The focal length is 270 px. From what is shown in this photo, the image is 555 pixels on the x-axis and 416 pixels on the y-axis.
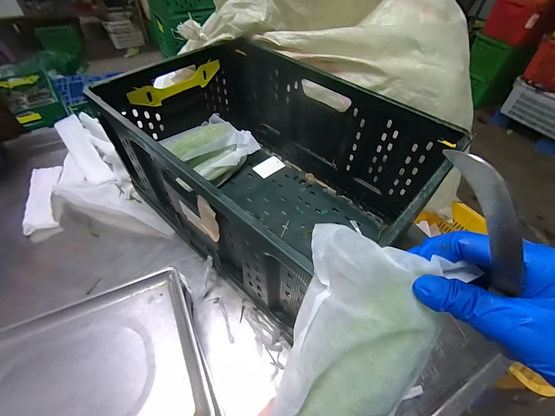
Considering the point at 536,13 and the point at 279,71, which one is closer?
the point at 279,71

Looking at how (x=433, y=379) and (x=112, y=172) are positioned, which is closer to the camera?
(x=433, y=379)

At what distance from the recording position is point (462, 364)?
493 mm

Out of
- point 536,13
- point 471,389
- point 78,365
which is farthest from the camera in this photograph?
point 536,13

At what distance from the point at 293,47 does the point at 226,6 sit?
0.186 metres

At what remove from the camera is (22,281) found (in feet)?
1.877

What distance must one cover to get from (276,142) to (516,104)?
2.423 meters

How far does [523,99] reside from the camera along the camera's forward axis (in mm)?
2094

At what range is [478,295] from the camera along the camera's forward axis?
0.158 meters

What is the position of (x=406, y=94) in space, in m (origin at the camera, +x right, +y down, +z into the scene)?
(0.318, -0.281, 0.660)

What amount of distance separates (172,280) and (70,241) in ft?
1.170

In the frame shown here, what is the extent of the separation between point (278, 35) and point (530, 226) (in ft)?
6.161

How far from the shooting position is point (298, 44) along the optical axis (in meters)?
0.659

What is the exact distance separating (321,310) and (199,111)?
2.154 feet

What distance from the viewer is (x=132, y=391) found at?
0.358 m

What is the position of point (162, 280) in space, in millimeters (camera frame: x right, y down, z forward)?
(-198, 124, 460)

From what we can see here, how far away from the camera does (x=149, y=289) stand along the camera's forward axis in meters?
0.449

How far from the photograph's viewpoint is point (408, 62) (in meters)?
0.660

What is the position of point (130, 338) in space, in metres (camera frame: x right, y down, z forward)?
(-0.217, 0.194, 0.398)

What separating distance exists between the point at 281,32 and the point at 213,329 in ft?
2.252

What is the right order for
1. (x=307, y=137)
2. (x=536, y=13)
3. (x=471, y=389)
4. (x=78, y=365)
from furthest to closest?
(x=536, y=13), (x=307, y=137), (x=471, y=389), (x=78, y=365)

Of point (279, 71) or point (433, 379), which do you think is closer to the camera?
point (433, 379)

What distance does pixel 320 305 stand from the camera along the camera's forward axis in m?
0.208
